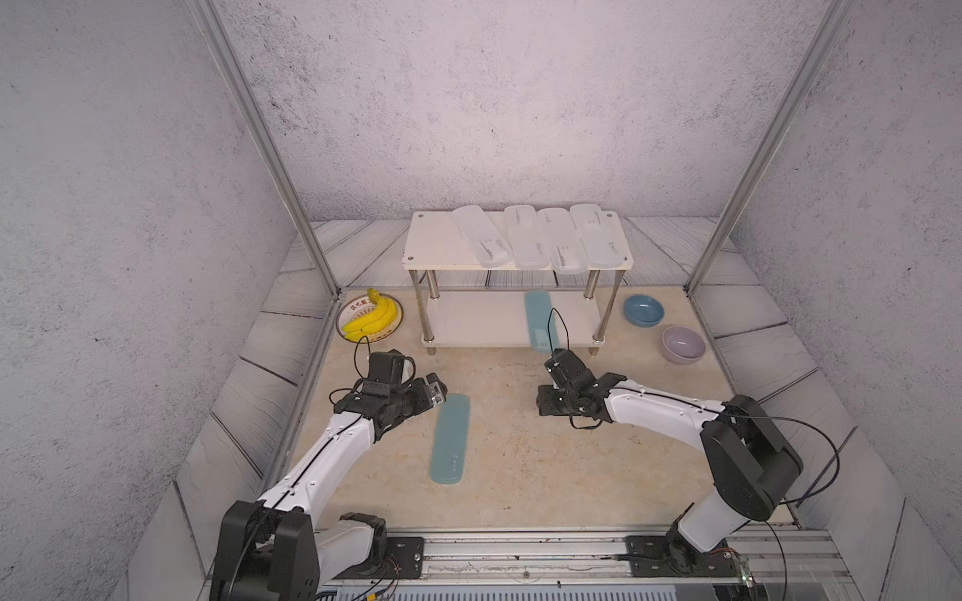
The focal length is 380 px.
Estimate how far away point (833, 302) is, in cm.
75.4
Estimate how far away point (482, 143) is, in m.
0.923
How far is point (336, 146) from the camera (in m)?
0.924
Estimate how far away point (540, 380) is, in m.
1.020
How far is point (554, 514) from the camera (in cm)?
80.9
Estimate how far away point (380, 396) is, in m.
0.661
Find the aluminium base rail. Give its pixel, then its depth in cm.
(459, 559), 75.9 cm
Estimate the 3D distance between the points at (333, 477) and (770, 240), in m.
1.062
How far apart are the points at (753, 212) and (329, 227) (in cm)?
115.9
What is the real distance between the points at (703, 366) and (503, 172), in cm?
75.6
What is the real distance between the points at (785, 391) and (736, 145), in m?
0.603
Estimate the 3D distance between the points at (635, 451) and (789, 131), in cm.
81.6
